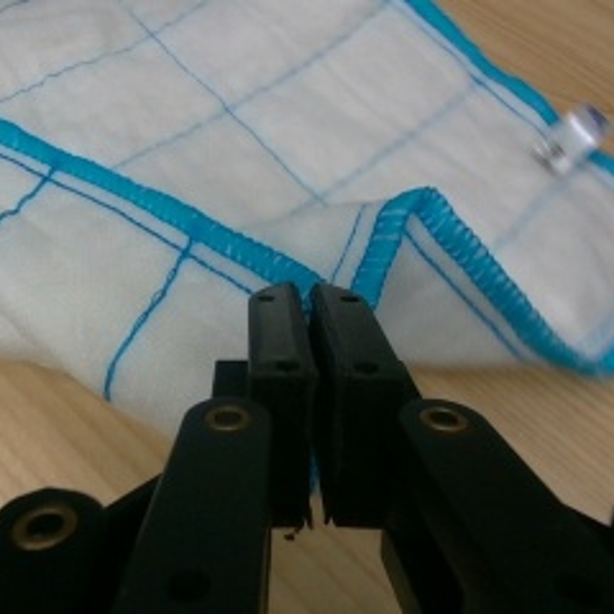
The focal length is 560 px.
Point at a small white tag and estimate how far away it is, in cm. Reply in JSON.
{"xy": [566, 141], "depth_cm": 18.1}
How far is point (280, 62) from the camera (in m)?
0.197
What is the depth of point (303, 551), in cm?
13.3
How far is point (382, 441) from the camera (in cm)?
7.6
